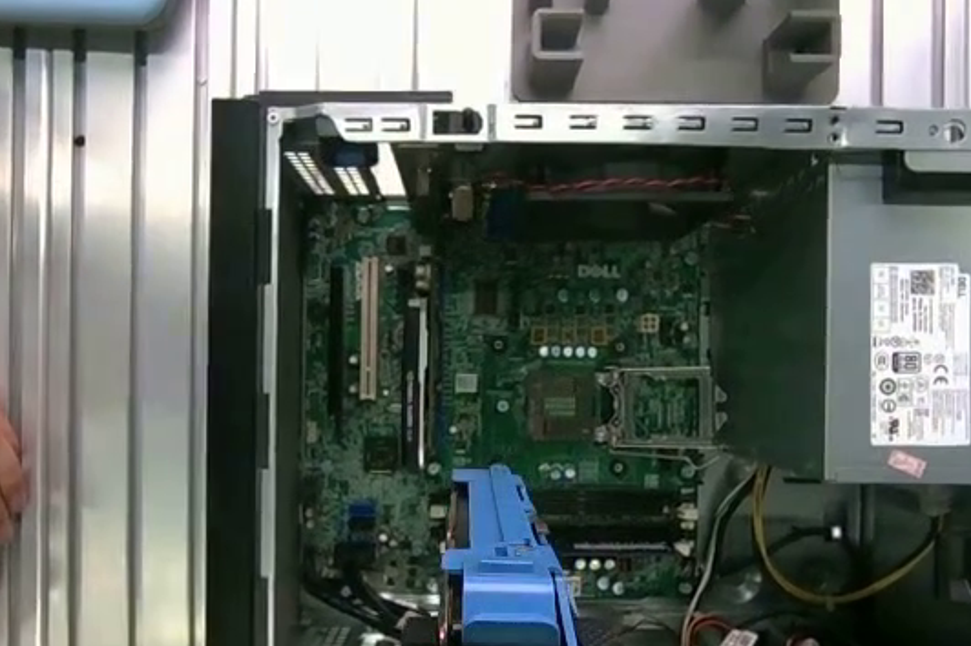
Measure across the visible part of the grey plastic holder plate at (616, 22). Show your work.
True span ≈ 19.2 cm
Edge pixels: (513, 15), (838, 15)
Span in the image = 838 - 513 = 325 px
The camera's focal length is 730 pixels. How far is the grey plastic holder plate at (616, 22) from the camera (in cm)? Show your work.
Depth = focal length * true span / span in the image = 730 * 19.2 / 325 = 43.1 cm
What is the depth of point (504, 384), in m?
0.45
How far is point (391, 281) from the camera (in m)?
0.44
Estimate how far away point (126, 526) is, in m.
0.47
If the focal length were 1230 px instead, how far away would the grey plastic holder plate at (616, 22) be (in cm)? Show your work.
Depth = focal length * true span / span in the image = 1230 * 19.2 / 325 = 72.7 cm
